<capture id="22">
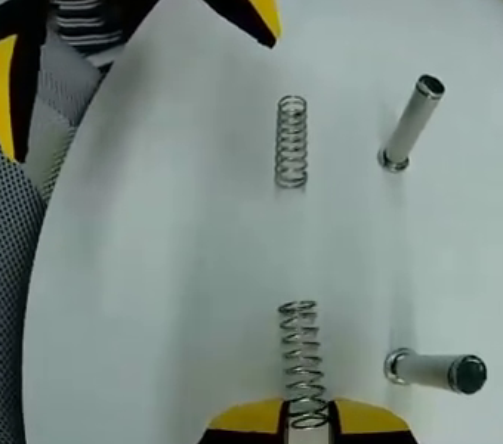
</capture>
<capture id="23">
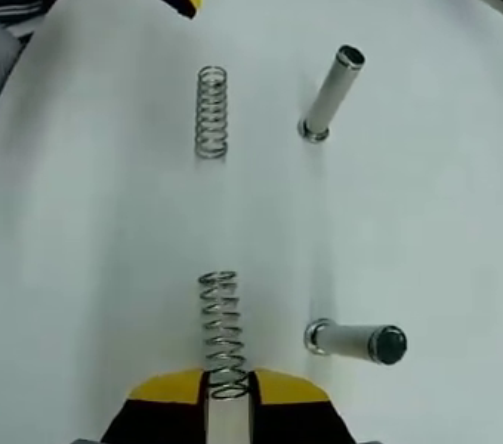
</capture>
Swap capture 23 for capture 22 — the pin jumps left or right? Right
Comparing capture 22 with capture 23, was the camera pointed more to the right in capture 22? No
